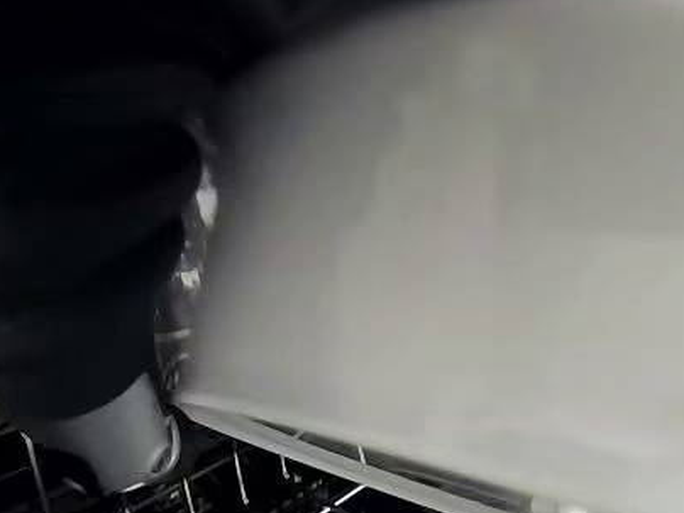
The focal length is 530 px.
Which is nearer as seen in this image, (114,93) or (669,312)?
(114,93)

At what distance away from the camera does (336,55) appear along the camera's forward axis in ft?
0.28

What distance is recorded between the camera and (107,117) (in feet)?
0.21

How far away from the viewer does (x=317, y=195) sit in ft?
0.30

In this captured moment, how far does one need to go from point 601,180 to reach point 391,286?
0.104ft

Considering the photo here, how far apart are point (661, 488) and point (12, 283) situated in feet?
0.33

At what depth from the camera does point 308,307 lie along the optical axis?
0.10 meters

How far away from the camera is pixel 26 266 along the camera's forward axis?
0.07 m

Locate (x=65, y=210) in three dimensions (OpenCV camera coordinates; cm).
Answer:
(-3.4, -0.6, 6.4)

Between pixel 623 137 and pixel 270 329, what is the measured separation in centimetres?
6.2

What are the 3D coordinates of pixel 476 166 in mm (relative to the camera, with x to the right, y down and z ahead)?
(18, -12, 79)

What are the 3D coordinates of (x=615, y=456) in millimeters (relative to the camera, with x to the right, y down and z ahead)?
(44, 33, 88)

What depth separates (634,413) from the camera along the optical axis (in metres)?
0.09

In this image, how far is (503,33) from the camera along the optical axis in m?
0.08

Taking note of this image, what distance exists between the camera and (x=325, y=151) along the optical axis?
3.51 inches

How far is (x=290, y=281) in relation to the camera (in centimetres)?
9.6

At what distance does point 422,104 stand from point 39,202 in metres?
0.05

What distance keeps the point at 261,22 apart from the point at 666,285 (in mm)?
69

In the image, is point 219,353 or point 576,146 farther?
point 219,353

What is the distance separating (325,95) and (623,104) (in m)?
0.04

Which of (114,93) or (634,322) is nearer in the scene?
(114,93)
